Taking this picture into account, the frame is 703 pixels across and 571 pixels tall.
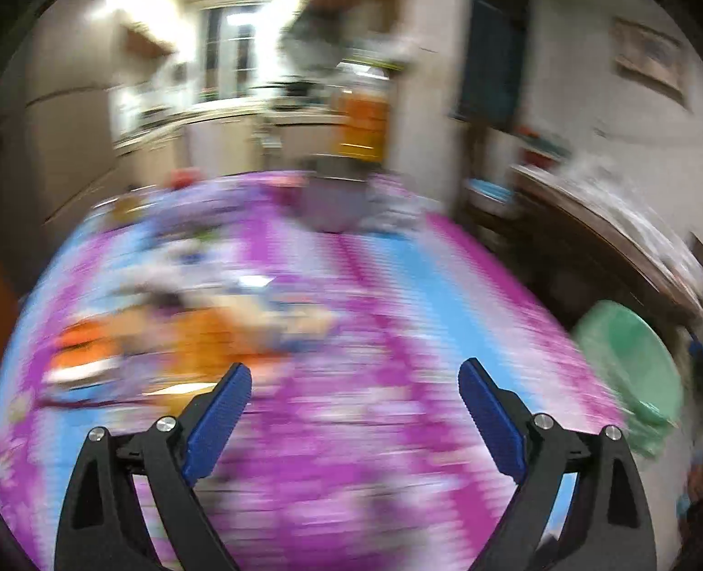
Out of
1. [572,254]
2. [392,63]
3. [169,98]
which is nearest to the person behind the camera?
[572,254]

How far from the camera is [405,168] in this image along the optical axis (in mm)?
1473

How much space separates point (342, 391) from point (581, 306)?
54.30 inches

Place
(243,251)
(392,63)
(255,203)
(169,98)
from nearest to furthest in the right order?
(243,251), (255,203), (392,63), (169,98)

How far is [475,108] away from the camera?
1.41 m

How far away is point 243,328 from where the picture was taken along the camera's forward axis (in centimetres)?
19.1

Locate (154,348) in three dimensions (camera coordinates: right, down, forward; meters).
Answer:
(-0.190, 0.059, 0.215)

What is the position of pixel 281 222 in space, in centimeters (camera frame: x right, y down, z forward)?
(-10.9, -9.8, 42.2)

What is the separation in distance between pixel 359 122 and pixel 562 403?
544mm

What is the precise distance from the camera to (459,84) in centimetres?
123.4

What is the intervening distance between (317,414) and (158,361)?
15.8 centimetres

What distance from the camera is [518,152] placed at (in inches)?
65.82

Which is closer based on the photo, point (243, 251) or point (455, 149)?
point (243, 251)

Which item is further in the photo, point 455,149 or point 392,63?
point 455,149

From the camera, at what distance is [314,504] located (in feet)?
0.46

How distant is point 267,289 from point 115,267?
10.49 inches

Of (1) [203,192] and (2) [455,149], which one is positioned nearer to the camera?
(1) [203,192]

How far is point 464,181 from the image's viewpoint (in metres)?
1.53

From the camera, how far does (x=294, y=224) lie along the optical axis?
0.42m

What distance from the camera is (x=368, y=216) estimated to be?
16.06 inches

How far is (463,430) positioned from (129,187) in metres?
1.79

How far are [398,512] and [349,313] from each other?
0.19 meters

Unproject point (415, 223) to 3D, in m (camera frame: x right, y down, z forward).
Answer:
(0.103, -0.100, 0.432)
